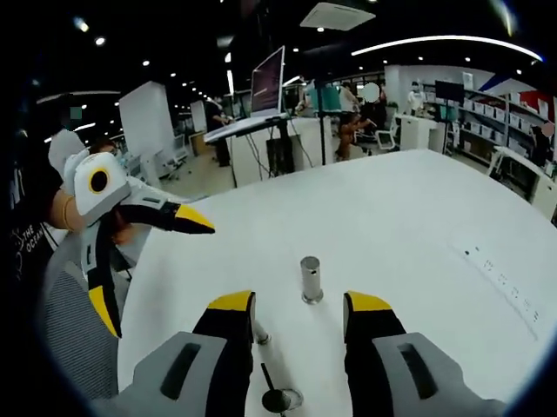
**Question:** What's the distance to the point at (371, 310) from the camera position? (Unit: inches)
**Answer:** 3 inches or so.

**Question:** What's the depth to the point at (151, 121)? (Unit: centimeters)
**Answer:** 253 centimeters, roughly.

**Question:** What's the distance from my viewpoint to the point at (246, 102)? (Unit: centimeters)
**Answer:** About 400 centimeters from the camera.

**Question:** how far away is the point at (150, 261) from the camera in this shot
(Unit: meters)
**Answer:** Depth: 0.29 meters.

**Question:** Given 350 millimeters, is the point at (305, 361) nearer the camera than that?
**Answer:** Yes.

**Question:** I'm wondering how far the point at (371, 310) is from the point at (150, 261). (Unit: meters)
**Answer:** It comes to 0.39 meters.

